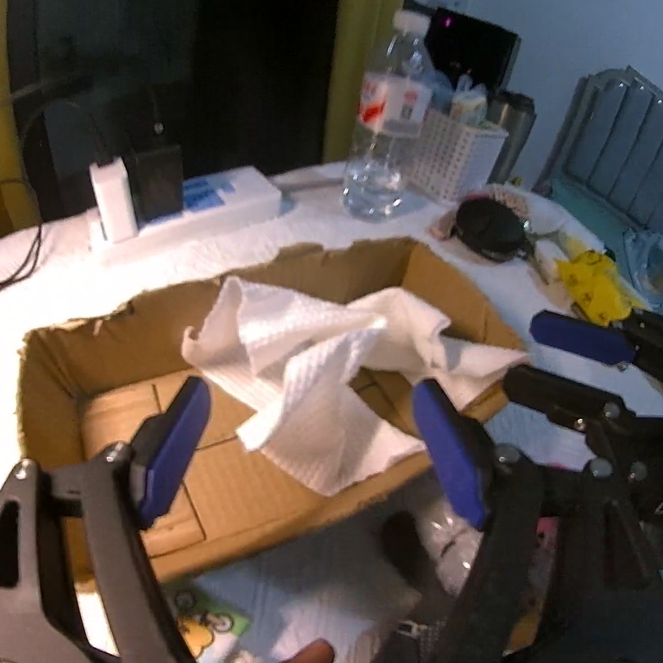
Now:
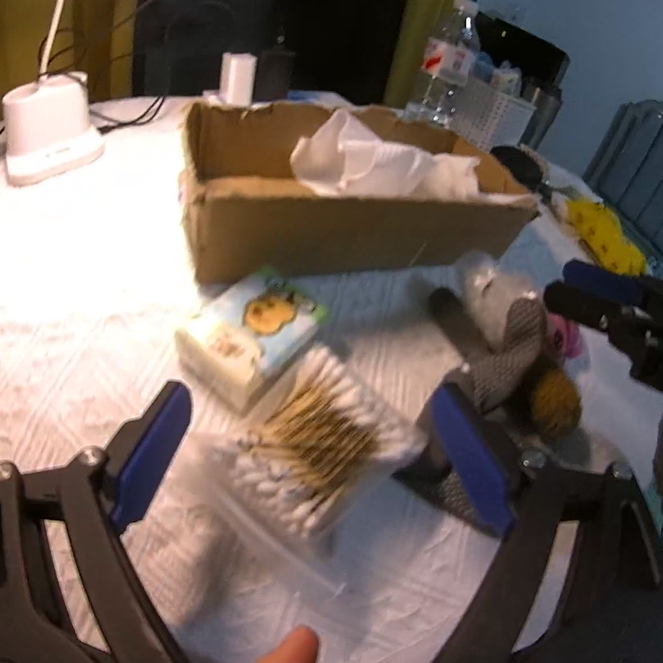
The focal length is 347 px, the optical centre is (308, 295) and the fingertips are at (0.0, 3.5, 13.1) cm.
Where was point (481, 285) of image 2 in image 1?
[440, 544]
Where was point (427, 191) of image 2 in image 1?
[375, 364]
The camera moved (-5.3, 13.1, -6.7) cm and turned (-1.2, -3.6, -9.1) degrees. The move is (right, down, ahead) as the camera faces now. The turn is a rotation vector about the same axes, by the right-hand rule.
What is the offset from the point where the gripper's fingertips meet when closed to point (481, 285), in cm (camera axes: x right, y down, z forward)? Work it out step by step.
In image 1: (440, 544)
Lens distortion: too large to triangulate
Estimated depth ≈ 19.1 cm
Right of the camera ≈ 10.5 cm
Down from the camera ≈ -0.6 cm
From the fingertips = (right, down, depth) − fingertips = (10.5, -0.6, 19.1) − (0.0, 3.5, 13.1) = (10.5, -4.1, 6.0) cm
Between the fingers? no
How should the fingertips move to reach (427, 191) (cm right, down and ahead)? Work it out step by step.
In image 1: (375, 364)
Lens distortion: small
With the camera's turn undone = (375, 364) rotated by (1.2, 3.6, 9.1) degrees = (386, 369)
Shift in y = 369 − 191 = 178 px
Pixels from centre = 369 − 295 = 74 px
Depth = (focal length × move down − pixels from centre × move ahead) / shift = (347 × 13.1 − 74 × (-6.7)) / 178 = (4545.7 − (-495.8)) / 178 = 5041.5 / 178 = 28.3 cm
Right of the camera ≈ 10.5 cm
Down from the camera ≈ -9.2 cm
From the fingertips = (right, down, depth) − fingertips = (10.5, -9.2, 28.3) − (0.0, 3.5, 13.1) = (10.5, -12.7, 15.2) cm
Between the fingers? no
